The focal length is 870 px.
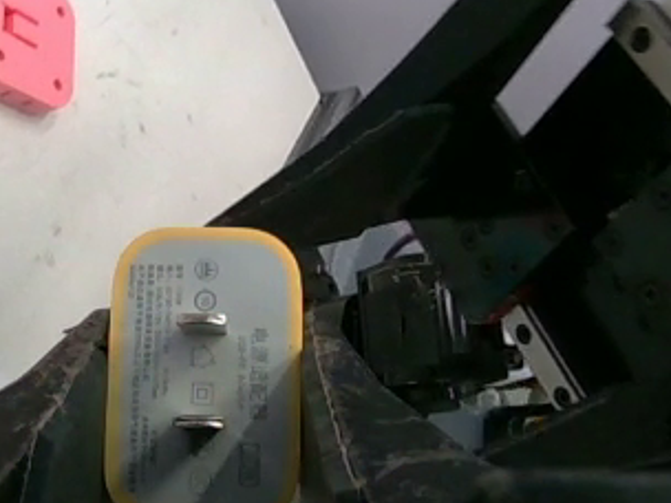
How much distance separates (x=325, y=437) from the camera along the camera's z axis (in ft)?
0.305

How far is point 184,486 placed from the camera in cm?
11.7

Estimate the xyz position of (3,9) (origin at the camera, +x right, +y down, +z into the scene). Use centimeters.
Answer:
(-15.2, -11.0, 37.9)

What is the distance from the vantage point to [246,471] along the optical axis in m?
0.118

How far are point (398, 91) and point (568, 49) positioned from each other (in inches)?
20.57

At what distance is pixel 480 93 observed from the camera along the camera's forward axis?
224 millimetres

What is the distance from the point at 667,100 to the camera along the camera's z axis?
0.206 metres

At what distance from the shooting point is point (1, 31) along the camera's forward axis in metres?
0.375

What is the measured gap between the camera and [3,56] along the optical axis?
1.224 ft

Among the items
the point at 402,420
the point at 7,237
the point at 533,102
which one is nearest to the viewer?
the point at 402,420

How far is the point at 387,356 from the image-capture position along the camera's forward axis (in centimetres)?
48.4

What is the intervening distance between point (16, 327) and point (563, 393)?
0.787ft

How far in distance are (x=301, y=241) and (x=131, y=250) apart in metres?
0.123

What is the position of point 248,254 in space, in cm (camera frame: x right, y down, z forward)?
(-1.3, 0.0, 12.5)

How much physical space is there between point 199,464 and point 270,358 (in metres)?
0.017

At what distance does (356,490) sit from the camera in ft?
0.245

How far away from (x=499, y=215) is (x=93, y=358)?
15.1 cm

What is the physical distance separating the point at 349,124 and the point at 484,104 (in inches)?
1.43

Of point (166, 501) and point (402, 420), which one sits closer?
point (402, 420)

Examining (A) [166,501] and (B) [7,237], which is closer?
(A) [166,501]

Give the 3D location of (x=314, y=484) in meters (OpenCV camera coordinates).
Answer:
(-0.003, 0.029, 0.108)

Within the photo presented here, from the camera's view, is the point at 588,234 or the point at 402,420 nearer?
the point at 402,420

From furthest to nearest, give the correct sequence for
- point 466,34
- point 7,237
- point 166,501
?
point 7,237
point 466,34
point 166,501
